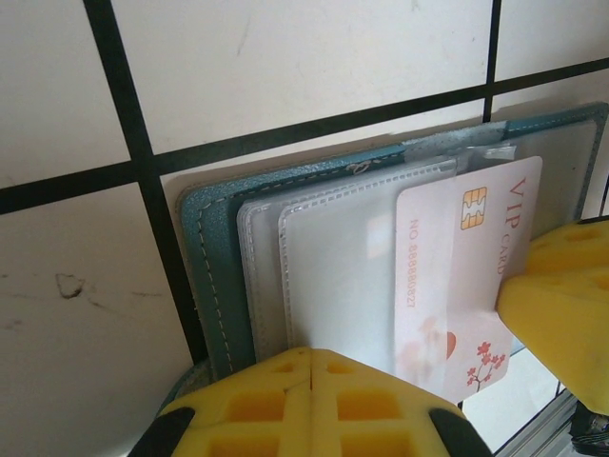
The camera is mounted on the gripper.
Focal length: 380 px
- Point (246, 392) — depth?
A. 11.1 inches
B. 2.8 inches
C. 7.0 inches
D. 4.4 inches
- B.
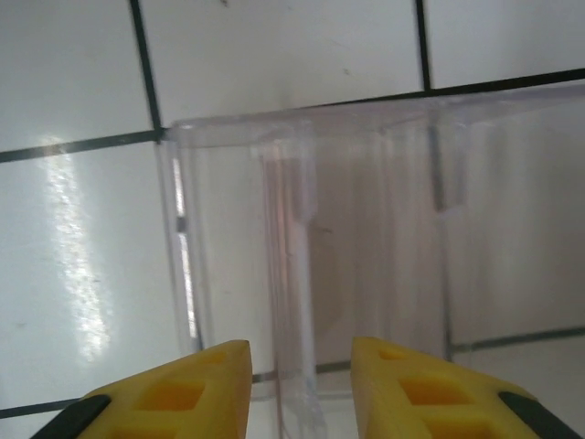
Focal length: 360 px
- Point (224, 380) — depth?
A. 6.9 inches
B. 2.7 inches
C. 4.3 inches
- B.
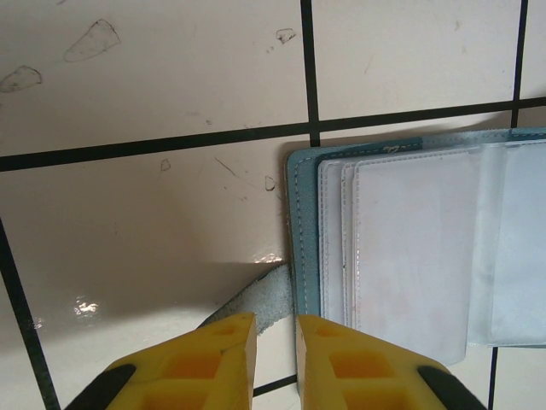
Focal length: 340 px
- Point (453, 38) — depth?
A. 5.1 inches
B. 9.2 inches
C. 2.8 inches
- A.
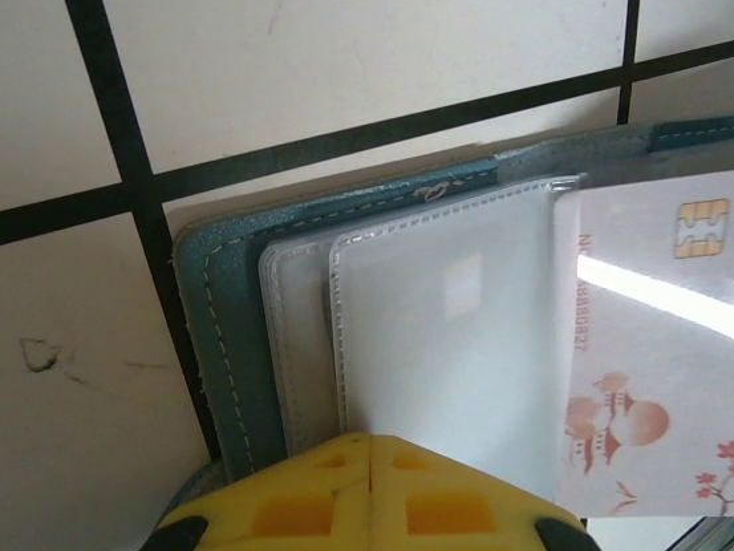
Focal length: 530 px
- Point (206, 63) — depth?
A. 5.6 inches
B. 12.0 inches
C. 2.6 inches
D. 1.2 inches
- C.
